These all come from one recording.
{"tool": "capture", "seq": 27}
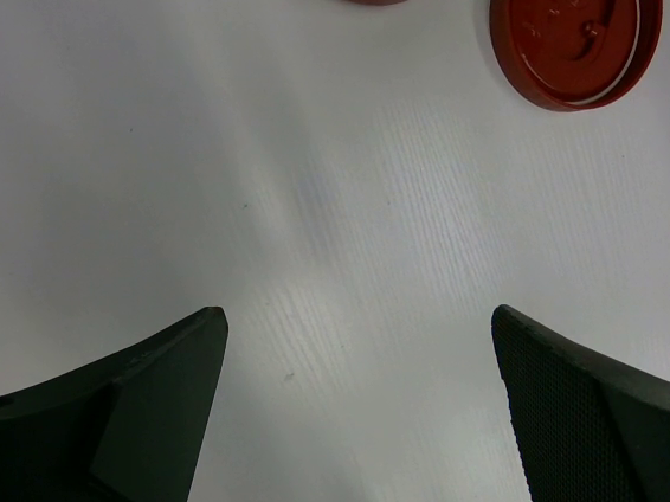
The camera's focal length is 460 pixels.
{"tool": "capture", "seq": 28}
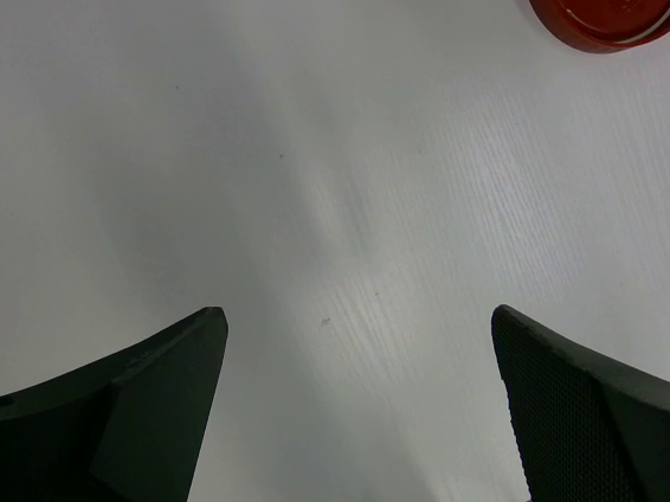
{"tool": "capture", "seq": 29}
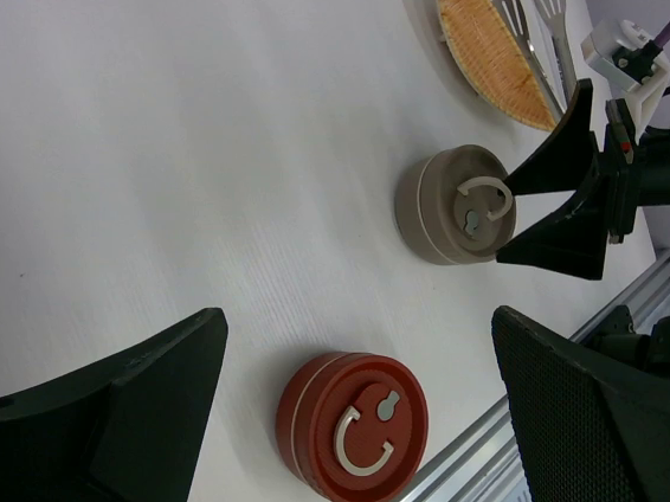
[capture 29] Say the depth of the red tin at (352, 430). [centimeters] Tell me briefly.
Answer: Roughly 34.6 cm.
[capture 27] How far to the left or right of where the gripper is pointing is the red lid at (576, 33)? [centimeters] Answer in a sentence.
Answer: That's 14.4 cm right.
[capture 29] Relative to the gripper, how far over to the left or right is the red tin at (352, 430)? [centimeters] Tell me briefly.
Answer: Looks like 0.1 cm left.
